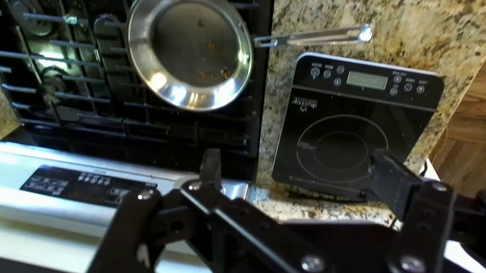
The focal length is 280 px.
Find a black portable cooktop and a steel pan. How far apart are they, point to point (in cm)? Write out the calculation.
Black portable cooktop: pixel (342, 145), depth ≈ 64.7 cm
Steel pan: pixel (197, 46), depth ≈ 60.5 cm
Difference in the image plane ≈ 39.4 cm
Depth difference = 64.7 - 60.5 = 4.2 cm
Straight-line distance = sqrt(difference in the image plane^2 + depth difference^2) = sqrt(39.4^2 + 4.2^2) = 39.6 cm
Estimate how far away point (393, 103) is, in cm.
57.2
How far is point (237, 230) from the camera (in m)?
0.084
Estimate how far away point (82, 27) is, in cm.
65.3
